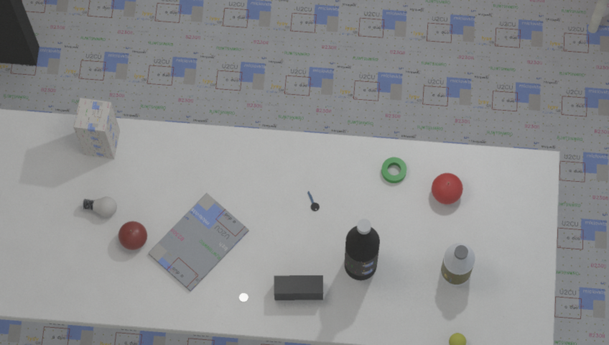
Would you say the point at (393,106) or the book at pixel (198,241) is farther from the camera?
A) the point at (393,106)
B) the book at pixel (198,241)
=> A)
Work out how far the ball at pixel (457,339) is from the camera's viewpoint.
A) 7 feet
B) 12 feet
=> B)
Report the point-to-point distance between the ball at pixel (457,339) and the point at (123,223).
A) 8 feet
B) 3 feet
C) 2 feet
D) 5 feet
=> B)
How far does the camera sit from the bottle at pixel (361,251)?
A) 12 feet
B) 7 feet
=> A)
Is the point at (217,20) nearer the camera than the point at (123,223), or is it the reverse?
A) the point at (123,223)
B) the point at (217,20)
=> A)
